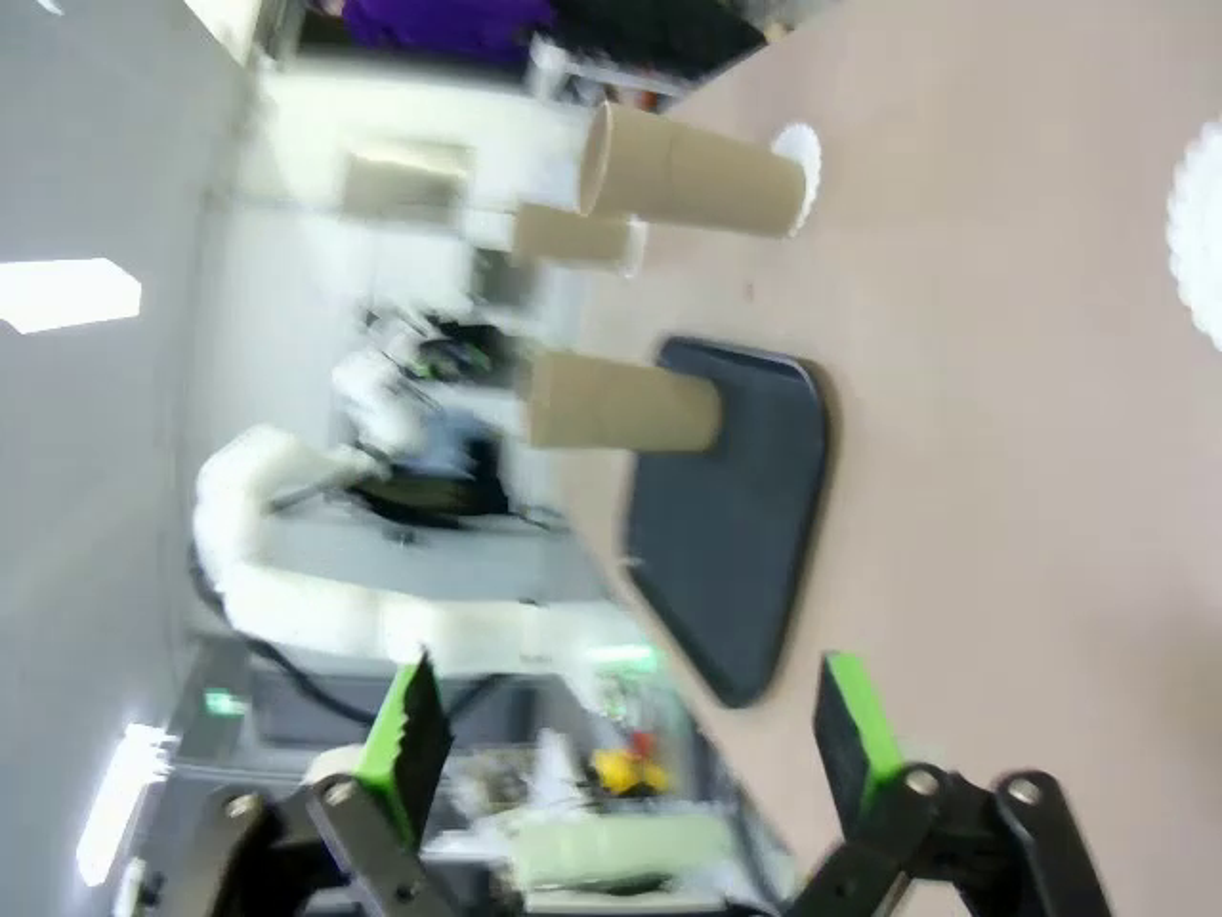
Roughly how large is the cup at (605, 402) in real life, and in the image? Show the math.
True size: about 16.7 cm
Opposite edges: (526, 398), (720, 408)
Size in the image = sqrt((720 - 526)^2 + (408 - 398)^2) = 194 px
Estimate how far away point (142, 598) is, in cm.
315.6
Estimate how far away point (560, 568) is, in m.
4.28
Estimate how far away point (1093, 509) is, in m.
0.24
